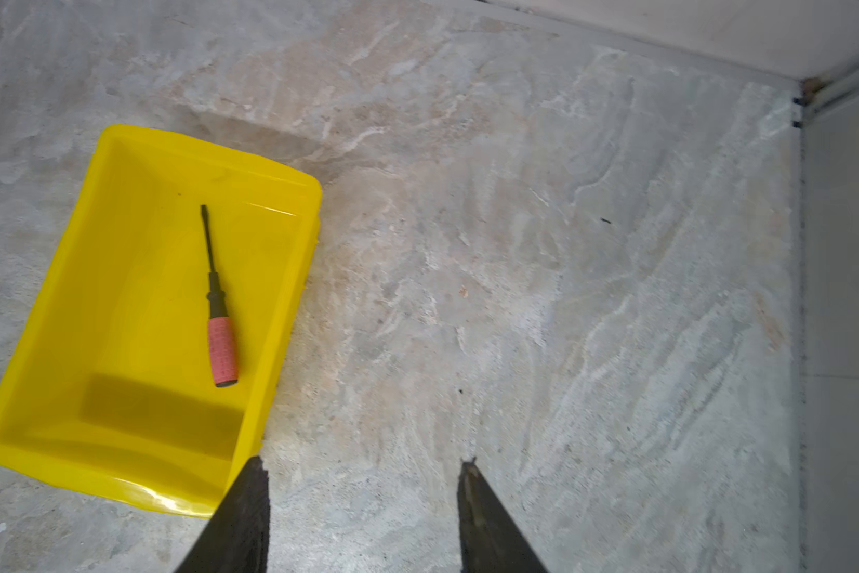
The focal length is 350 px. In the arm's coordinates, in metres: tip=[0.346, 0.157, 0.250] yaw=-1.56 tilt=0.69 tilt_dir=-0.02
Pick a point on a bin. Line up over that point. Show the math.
Bin: at (77, 468)
Going straight down, the gripper lands at: (373, 396)
Error right in the image ≈ -0.202 m
Error up in the image ≈ -0.036 m
Image right, in the arm's axes = (cos(yaw), sin(yaw)) = (cos(-1.56), sin(-1.56)) = (0.011, -1.000)
Image up, in the arm's axes = (-sin(yaw), cos(yaw)) = (1.000, 0.011)
Move = error right × image right + error up × image up = -0.202 × (0.011, -1.000) + (-0.036) × (1.000, 0.011) = (-0.038, 0.202) m
Goal = tip + move = (0.346, 0.157) + (-0.038, 0.202) = (0.308, 0.359) m
Distance to move = √((-0.038)² + 0.202²) = 0.206 m
Already lined up (within 0.02 m)? 0.206 ≥ 0.02, so no
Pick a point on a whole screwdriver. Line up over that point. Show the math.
Whole screwdriver: at (219, 305)
Going straight down, the gripper lands at: (373, 396)
Error right in the image ≈ -0.140 m
Error up in the image ≈ 0.076 m
Image right, in the arm's axes = (cos(yaw), sin(yaw)) = (cos(-1.56), sin(-1.56)) = (0.011, -1.000)
Image up, in the arm's axes = (-sin(yaw), cos(yaw)) = (1.000, 0.011)
Move = error right × image right + error up × image up = -0.140 × (0.011, -1.000) + 0.076 × (1.000, 0.011) = (0.074, 0.141) m
Goal = tip + move = (0.346, 0.157) + (0.074, 0.141) = (0.420, 0.298) m
Distance to move = √(0.074² + 0.141²) = 0.159 m
Already lined up (within 0.02 m)? 0.159 ≥ 0.02, so no
